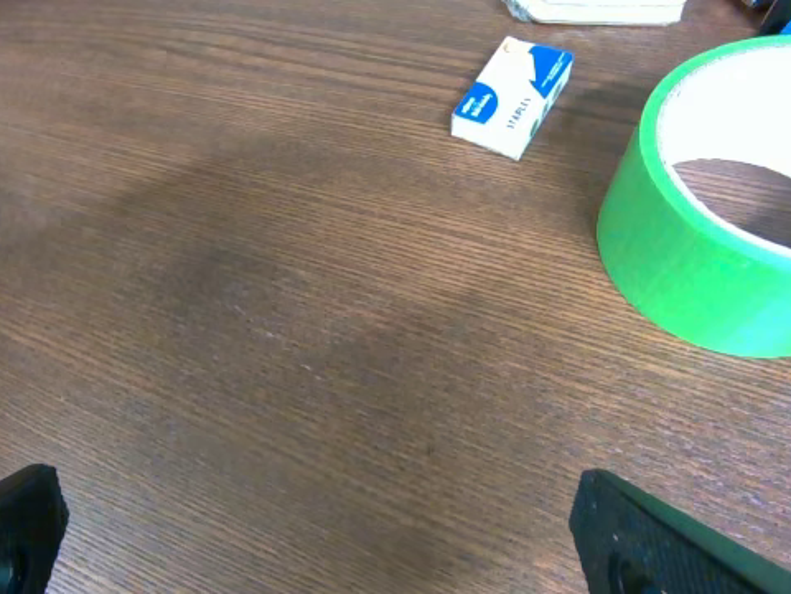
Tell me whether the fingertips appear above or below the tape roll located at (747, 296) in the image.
The fingertips appear below the tape roll located at (747, 296) in the image.

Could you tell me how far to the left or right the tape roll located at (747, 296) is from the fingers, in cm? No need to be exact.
Looks like 12 cm to the right.

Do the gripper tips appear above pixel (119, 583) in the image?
Yes.

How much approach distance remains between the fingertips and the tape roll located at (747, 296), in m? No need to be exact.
About 0.07 m.

